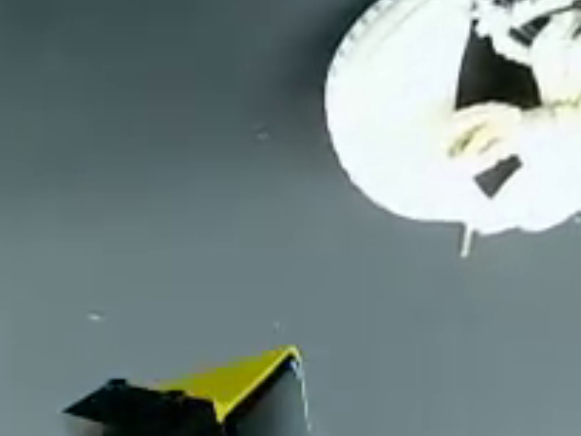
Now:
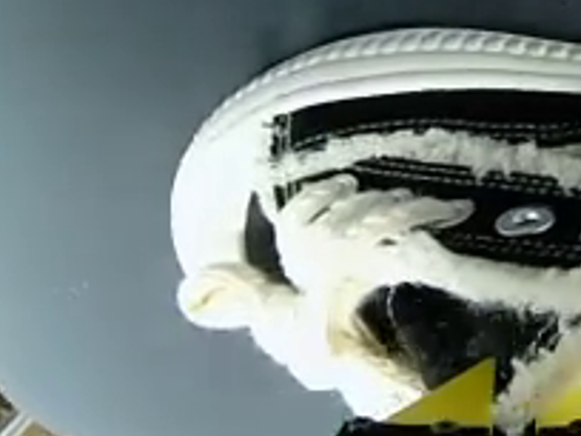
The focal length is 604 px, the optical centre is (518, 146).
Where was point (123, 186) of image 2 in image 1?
[173, 147]
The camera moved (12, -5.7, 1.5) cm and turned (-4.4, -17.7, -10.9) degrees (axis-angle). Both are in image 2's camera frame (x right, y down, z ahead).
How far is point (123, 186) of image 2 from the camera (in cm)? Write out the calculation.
Match in image 1: (173, 147)
Lens distortion: too large to triangulate
Depth by eye ≈ 24.0 cm
